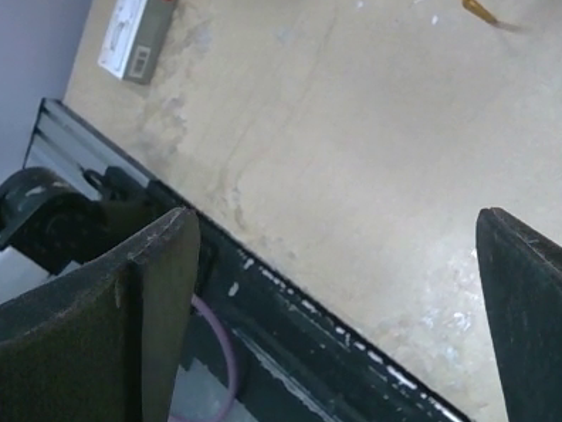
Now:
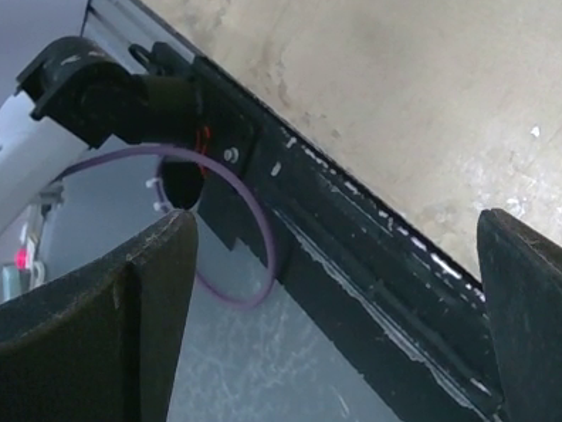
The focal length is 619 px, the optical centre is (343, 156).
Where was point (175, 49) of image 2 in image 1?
[129, 173]
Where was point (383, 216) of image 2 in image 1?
[341, 332]
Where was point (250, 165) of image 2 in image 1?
[208, 286]
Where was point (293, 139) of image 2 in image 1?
[250, 261]
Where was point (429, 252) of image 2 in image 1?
[385, 365]
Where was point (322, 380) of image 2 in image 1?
out of view
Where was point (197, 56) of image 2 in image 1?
[152, 180]
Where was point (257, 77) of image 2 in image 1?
[213, 202]
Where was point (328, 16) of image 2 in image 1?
[282, 148]
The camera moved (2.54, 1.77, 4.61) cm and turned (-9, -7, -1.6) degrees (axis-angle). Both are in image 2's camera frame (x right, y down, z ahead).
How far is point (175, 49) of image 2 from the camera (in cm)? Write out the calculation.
Same point in image 1: (129, 173)
Lens distortion: small
Corrected for the turn = (129, 173) rotated by (9, 7, 1.6) degrees = (210, 71)
Parallax in x = 210 - 175 = 35 px
Pixels from centre = 210 - 343 = -133 px
Depth = (focal length * move right - pixels from centre * move ahead) / parallax = (619 * 2.54 - (-133) * 4.61) / 35 = (1572.26 - (-613.13)) / 35 = 2185.39 / 35 = 62.4 cm
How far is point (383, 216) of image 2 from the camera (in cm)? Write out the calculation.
Same point in image 1: (341, 332)
Lens distortion: small
Corrected for the turn = (341, 332) rotated by (9, 7, 1.6) degrees = (413, 232)
Parallax in x = 413 - 383 = 30 px
Pixels from centre = 413 - 343 = 70 px
Depth = (focal length * move right - pixels from centre * move ahead) / parallax = (619 * 2.54 - 70 * 4.61) / 30 = (1572.26 - 322.7) / 30 = 1249.56 / 30 = 41.7 cm
